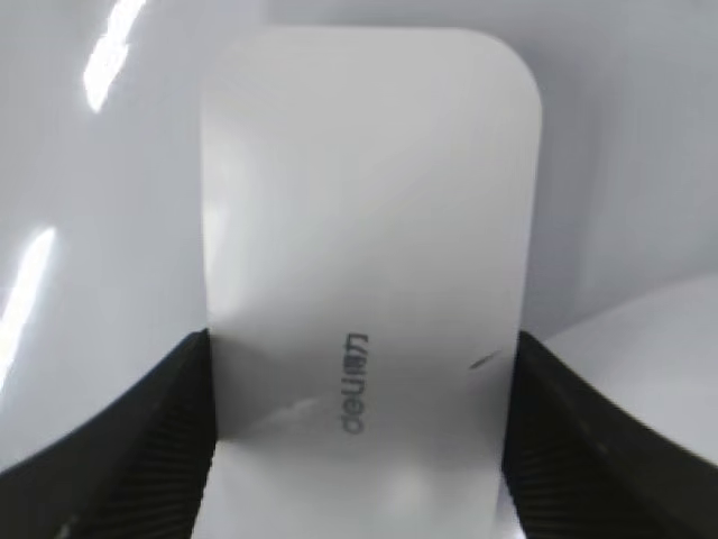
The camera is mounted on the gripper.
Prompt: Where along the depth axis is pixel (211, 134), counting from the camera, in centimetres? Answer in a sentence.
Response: The camera is separated from pixel (211, 134) by 10.0 cm.

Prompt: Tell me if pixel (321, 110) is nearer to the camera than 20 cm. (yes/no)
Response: Yes.

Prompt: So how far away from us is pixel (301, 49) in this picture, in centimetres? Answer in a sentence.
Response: Looking through the camera, pixel (301, 49) is about 9.5 cm away.

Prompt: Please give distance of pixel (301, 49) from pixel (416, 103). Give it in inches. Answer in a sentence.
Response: Taking depth into account, pixel (301, 49) and pixel (416, 103) are 0.9 in apart.

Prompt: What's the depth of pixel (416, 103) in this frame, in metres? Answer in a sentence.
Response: Measured from the camera, pixel (416, 103) is 0.095 m away.

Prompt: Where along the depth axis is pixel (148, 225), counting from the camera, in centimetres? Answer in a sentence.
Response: The distance between the lens and pixel (148, 225) is 13.5 cm.

